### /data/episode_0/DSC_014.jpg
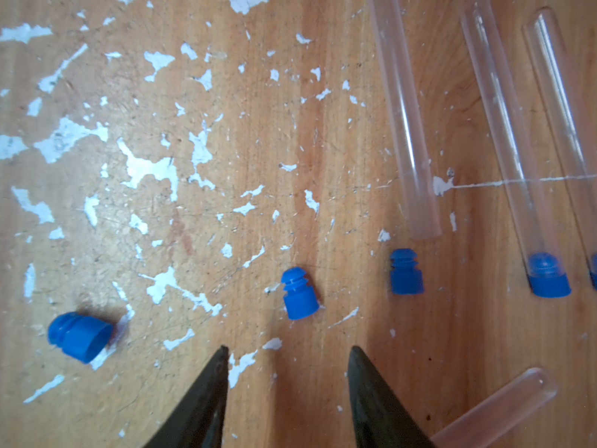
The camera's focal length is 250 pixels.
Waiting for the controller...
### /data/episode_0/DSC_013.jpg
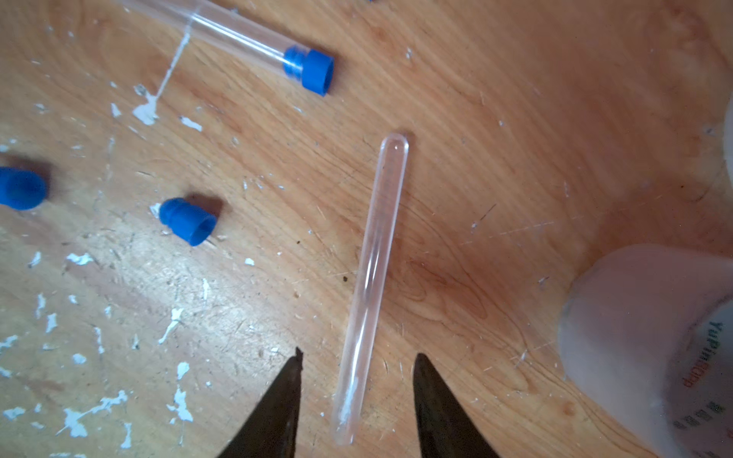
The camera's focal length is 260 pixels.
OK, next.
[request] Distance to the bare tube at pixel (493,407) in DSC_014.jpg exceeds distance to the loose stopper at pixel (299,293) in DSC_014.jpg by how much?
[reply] 1.2 in.
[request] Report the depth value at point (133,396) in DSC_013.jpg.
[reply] 5.4 in.
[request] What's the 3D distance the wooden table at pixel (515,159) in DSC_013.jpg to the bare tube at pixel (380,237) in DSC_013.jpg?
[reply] 3.2 in.
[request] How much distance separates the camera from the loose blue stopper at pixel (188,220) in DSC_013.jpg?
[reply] 4.6 in.
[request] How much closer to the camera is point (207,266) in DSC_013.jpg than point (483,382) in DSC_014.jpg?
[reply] 0.8 in.
